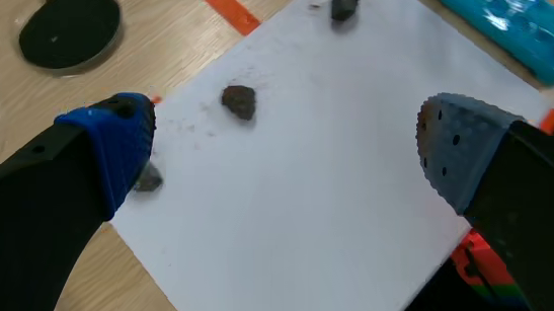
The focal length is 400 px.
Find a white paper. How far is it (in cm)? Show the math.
Pixel: (348, 193)
Opposite edges: (192, 79), (436, 270)
Span in pixels = sqrt((436 - 192)**2 + (270 - 79)**2) = 310 px
Physical span ~ 21.3 cm
Distance from the camera = focal length * physical span / span in pixels = 400 * 21.3 / 310 = 27.5 cm
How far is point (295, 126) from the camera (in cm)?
29.1
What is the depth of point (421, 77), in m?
0.309
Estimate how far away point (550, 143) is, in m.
0.080
